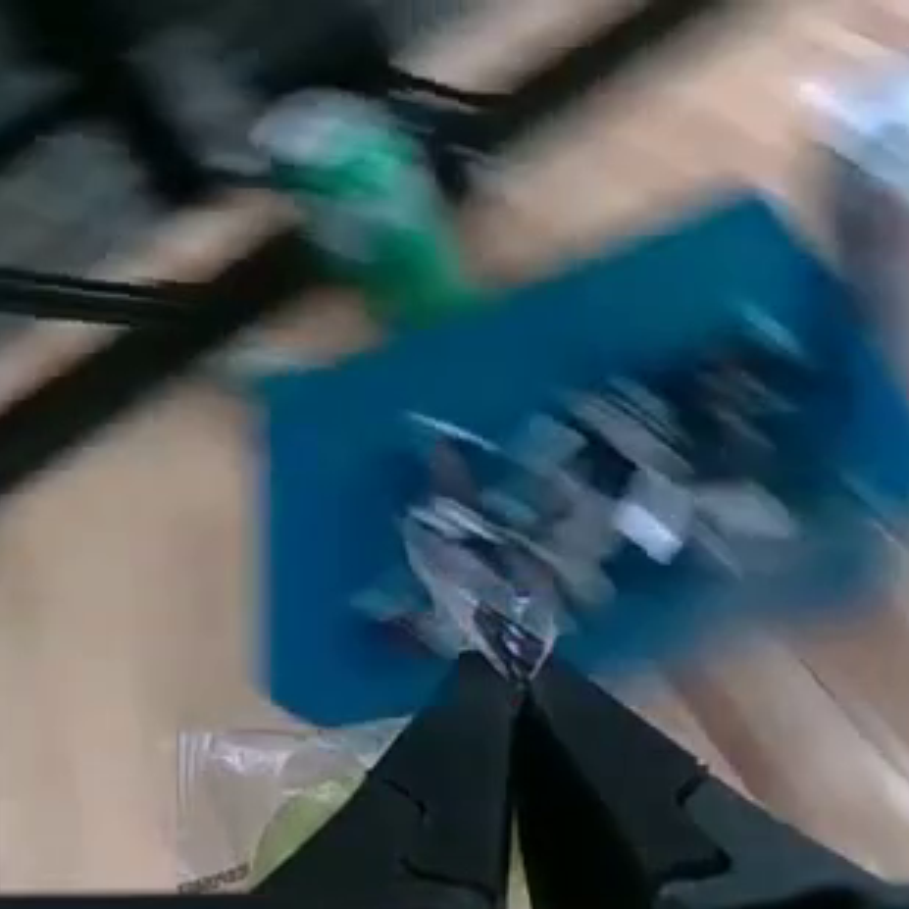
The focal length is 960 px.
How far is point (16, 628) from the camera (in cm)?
54.6
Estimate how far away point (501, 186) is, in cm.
60.5
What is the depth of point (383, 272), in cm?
50.4
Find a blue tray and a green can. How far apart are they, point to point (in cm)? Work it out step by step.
Blue tray: at (642, 307), depth ≈ 44.8 cm
Green can: at (336, 145), depth ≈ 46.8 cm
Gap across the image ≈ 16.8 cm
Depth gap = 46.8 - 44.8 = 2.0 cm
Straight-line distance = √(gap across the image² + depth gap²) = √(16.8² + 2.0²) = 16.9 cm
